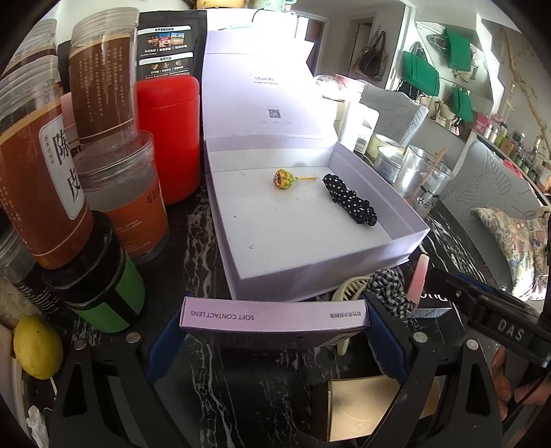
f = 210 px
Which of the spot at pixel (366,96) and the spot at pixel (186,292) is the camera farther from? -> the spot at pixel (366,96)
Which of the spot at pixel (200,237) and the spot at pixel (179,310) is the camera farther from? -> the spot at pixel (200,237)
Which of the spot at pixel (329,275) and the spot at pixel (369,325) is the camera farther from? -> the spot at pixel (329,275)
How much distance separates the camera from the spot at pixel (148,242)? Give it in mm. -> about 173 mm
